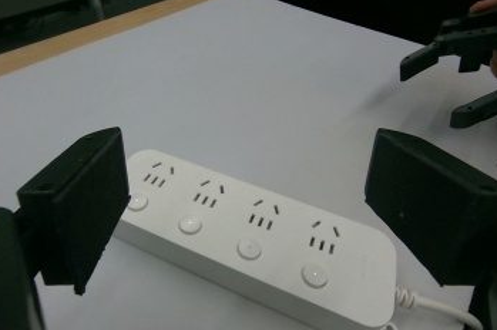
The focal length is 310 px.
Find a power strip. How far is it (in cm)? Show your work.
Location: (301, 259)
Endpoints: (239, 293), (276, 193)
Size in pixels = √((276 − 239)² + (293 − 193)²) = 107 px
Real size ≈ 7.3 cm
Depth = focal length × real size / size in pixels = 310 × 7.3 / 107 = 21.1 cm
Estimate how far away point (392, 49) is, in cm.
47.7
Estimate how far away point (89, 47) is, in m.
0.448
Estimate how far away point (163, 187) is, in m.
0.229
